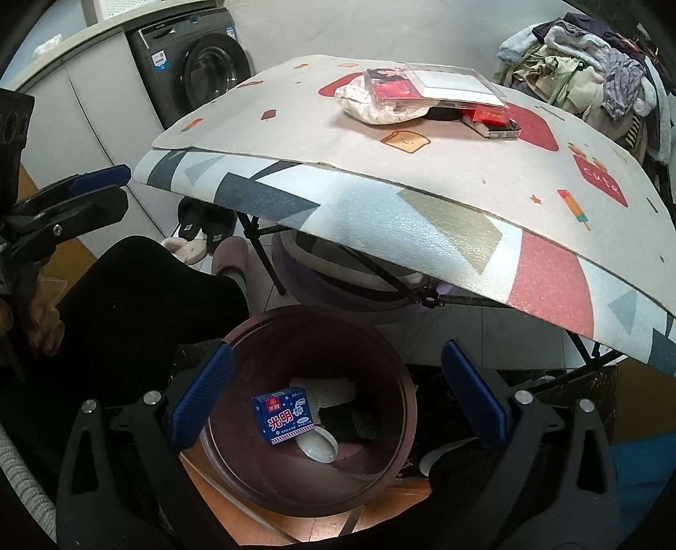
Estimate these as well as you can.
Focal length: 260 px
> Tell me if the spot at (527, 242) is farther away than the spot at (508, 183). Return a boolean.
False
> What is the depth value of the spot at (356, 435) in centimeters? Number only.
38.6
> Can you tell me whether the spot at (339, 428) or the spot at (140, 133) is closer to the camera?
spot at (339, 428)
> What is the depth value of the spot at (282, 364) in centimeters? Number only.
41.3
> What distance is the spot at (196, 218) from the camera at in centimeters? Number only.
90.9
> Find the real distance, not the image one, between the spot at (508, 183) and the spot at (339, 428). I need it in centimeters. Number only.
43.3
